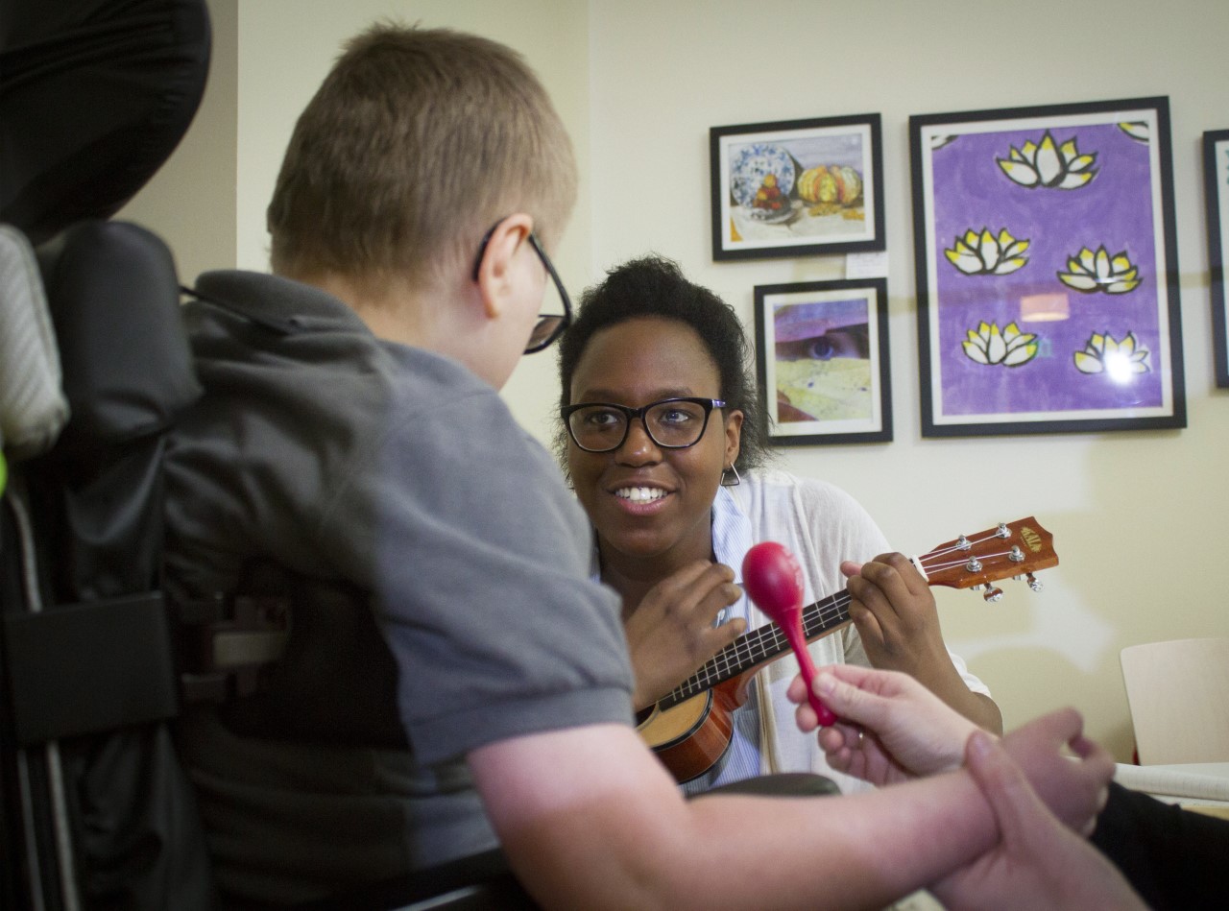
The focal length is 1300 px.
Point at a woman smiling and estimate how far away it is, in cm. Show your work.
Pixel: (716, 508)
Opposite edges: (584, 298), (853, 784)
Span in the image = sqrt((853 - 584)^2 + (784 - 298)^2) = 555 px
Physical span: about 50.3 cm
Distance from the camera = focal length * physical span / span in the image = 1300 * 50.3 / 555 = 117.8 cm
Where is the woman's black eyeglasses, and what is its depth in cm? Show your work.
Pixel: (653, 417)
Opposite edges: (566, 425), (724, 406)
Span in the image = sqrt((724 - 566)^2 + (425 - 406)^2) = 159 px
Physical span: about 14.3 cm
Distance from the camera = focal length * physical span / span in the image = 1300 * 14.3 / 159 = 116.9 cm
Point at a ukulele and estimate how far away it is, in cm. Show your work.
Pixel: (733, 668)
Opposite edges: (644, 738), (1039, 528)
Span in the image = sqrt((1039 - 644)^2 + (738 - 528)^2) = 447 px
Physical span: about 37.8 cm
Distance from the camera = focal length * physical span / span in the image = 1300 * 37.8 / 447 = 109.9 cm
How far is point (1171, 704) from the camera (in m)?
1.455
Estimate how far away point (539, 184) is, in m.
0.760
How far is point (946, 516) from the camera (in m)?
1.767
